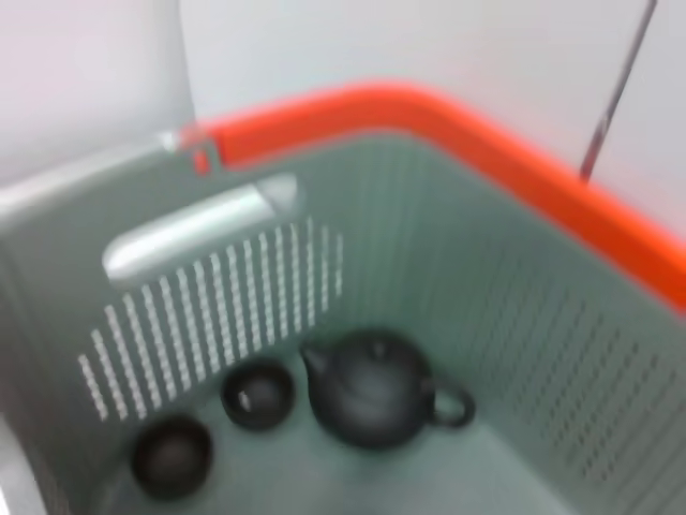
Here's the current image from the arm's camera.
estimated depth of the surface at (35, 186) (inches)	11.0
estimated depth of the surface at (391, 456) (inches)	16.3
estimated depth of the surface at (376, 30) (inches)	15.3
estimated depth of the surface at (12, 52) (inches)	21.3
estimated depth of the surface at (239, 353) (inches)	16.5
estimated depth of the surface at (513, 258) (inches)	13.6
